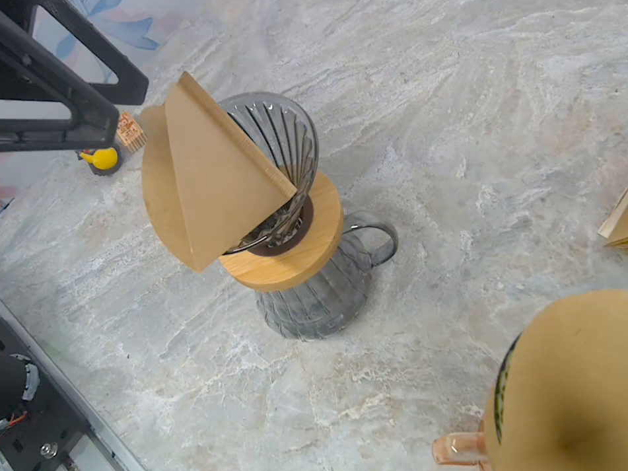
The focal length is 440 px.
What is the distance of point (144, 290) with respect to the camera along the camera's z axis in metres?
0.486

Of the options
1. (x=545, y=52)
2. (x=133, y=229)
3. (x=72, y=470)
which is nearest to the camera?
(x=72, y=470)

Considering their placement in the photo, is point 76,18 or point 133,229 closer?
point 76,18

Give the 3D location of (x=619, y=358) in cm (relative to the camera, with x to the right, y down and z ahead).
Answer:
(13.7, 5.2, 18.6)

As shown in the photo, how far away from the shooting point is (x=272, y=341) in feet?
1.345

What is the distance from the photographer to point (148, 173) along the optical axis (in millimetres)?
274

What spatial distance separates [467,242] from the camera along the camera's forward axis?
0.397 meters

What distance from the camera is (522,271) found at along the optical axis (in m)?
0.368

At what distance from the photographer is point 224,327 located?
433mm

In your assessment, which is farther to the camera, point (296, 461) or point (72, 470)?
point (72, 470)

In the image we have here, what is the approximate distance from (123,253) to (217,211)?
1.032 feet

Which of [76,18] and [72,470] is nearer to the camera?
[76,18]

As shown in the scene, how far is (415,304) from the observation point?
0.384 metres

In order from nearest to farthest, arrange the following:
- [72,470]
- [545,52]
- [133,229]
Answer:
[72,470] → [545,52] → [133,229]

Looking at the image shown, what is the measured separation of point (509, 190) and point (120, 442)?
420 mm

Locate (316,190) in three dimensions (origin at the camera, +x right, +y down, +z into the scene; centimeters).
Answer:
(0.3, -3.0, 33.8)

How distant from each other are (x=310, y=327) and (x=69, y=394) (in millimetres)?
261

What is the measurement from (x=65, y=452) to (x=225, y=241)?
0.305 m

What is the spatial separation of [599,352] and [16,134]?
0.250 m

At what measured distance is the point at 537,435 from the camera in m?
0.189

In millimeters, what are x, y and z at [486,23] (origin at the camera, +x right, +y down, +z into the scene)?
(204, -232, 524)

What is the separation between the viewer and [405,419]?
340 mm

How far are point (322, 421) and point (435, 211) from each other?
209 mm
